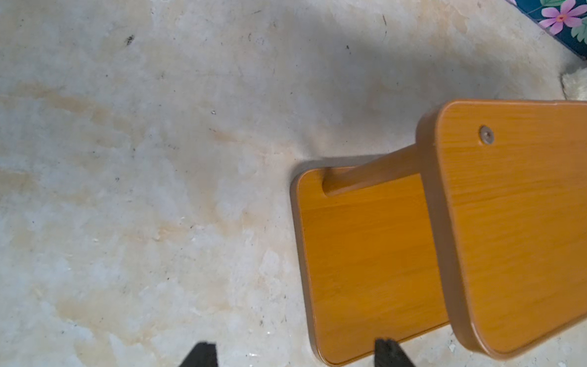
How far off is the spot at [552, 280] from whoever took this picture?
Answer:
14.1 cm
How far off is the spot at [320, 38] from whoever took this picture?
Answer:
29.4 cm
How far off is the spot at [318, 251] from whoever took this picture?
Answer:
25.2 cm
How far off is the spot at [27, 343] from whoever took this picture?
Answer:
18.5 cm
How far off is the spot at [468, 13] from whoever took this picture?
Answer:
39.0 cm
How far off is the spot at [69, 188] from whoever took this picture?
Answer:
20.2 cm
